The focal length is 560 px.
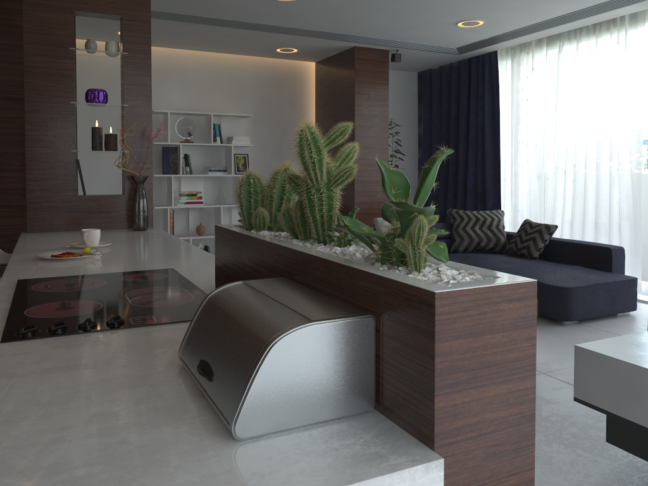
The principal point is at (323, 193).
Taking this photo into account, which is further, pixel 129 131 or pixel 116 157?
pixel 116 157

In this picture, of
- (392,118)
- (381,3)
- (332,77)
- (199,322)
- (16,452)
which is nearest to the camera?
(16,452)

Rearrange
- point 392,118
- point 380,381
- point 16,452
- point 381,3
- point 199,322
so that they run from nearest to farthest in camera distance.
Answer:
point 16,452 < point 380,381 < point 199,322 < point 381,3 < point 392,118

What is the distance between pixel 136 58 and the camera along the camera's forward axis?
3.55 metres

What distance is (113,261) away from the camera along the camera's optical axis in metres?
2.26

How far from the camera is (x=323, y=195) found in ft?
3.81

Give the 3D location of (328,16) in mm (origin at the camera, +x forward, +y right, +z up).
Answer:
(5105, 38, 1616)

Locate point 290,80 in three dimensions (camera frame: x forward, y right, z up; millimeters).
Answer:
(7218, -429, 1452)

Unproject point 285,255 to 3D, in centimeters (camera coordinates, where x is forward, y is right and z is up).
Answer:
(115, -8, -13)

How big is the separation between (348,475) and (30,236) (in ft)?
9.76

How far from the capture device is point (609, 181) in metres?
5.36

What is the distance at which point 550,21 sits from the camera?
5275 millimetres

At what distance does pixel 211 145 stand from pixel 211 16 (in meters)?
1.86

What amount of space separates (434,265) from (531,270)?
4.00 meters

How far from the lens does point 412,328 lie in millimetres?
746

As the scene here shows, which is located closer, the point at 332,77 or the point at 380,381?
the point at 380,381

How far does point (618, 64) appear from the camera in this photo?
5.21 metres

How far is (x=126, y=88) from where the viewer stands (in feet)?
11.6

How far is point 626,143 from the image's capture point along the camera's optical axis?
522 centimetres

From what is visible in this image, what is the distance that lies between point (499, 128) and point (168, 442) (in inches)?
250

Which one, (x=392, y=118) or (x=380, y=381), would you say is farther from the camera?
(x=392, y=118)

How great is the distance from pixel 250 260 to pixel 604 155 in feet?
16.5

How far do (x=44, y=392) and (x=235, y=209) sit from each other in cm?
604
